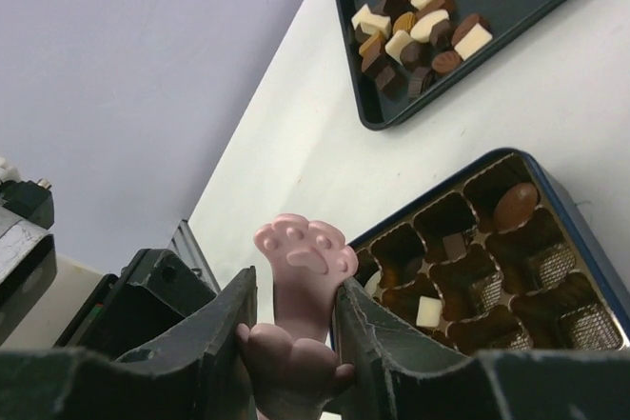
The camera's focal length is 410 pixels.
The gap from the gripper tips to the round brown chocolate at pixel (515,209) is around 19.8 centimetres.
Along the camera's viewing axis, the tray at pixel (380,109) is 45.3 centimetres out.
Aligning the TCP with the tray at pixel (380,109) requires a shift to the right.
